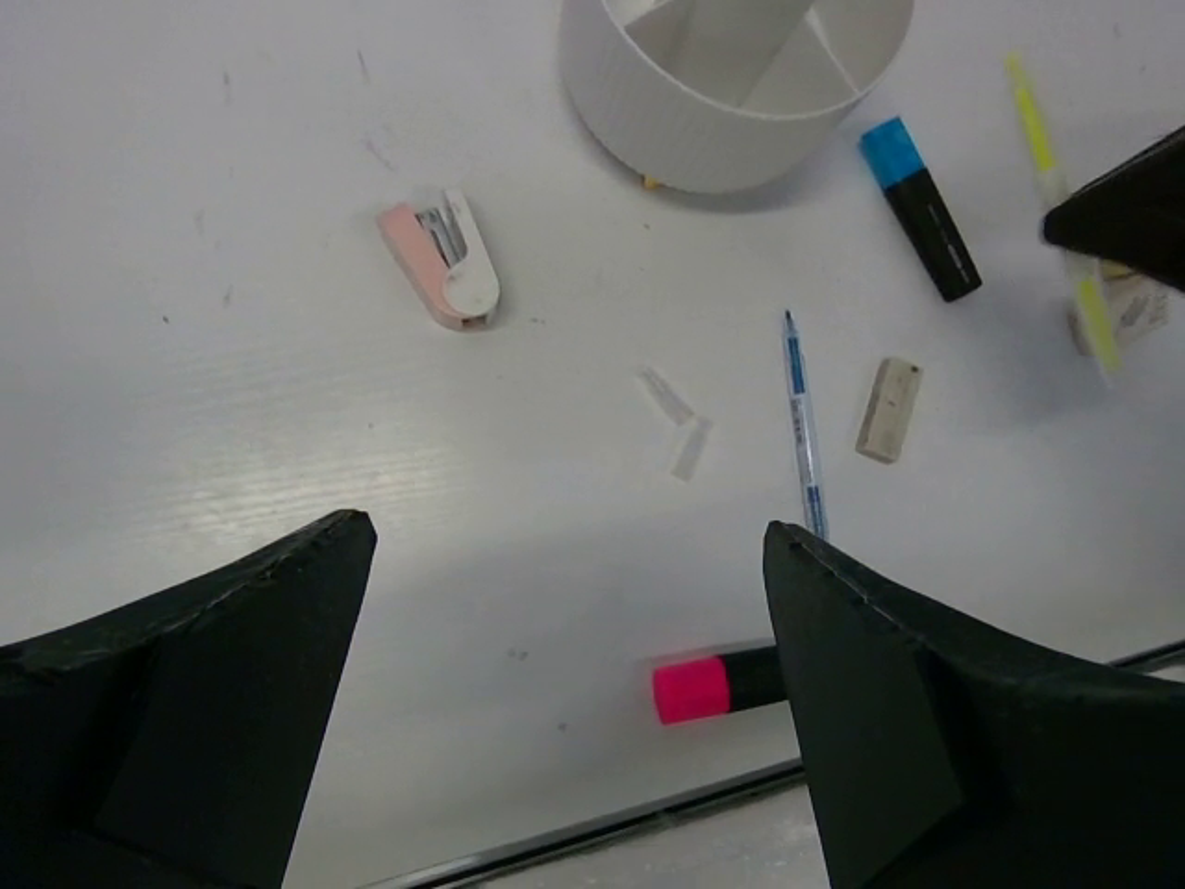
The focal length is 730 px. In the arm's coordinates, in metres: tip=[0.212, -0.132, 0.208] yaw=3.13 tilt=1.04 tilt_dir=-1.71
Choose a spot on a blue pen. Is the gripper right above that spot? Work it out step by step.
Blue pen: at (797, 369)
Where the gripper would land: (490, 545)
Gap right in the picture ≈ 0.155 m
Gap up in the picture ≈ 0.093 m
Picture right, in the arm's axes = (cos(yaw), sin(yaw)) = (cos(3.13), sin(3.13)) = (-1.000, 0.012)
Picture up, in the arm's axes = (-sin(yaw), cos(yaw)) = (-0.012, -1.000)
Move = gap right × picture right + gap up × picture up = 0.155 × (-1.000, 0.012) + 0.093 × (-0.012, -1.000) = (-0.156, -0.091) m
Goal = tip + move = (0.212, -0.132) + (-0.156, -0.091) = (0.056, -0.223) m
Length of the move = √((-0.156)² + (-0.091)²) = 0.181 m
Lined up (within 0.02 m)? 0.181 ≥ 0.02, so no
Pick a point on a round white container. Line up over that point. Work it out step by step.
Round white container: at (791, 65)
Where the gripper would land: (490, 545)
Gap right in the picture ≈ 0.119 m
Gap up in the picture ≈ 0.209 m
Picture right, in the arm's axes = (cos(yaw), sin(yaw)) = (cos(3.13), sin(3.13)) = (-1.000, 0.012)
Picture up, in the arm's axes = (-sin(yaw), cos(yaw)) = (-0.012, -1.000)
Move = gap right × picture right + gap up × picture up = 0.119 × (-1.000, 0.012) + 0.209 × (-0.012, -1.000) = (-0.122, -0.208) m
Goal = tip + move = (0.212, -0.132) + (-0.122, -0.208) = (0.090, -0.340) m
Length of the move = √((-0.122)² + (-0.208)²) = 0.241 m
Already lined up (within 0.02 m)? 0.241 ≥ 0.02, so no
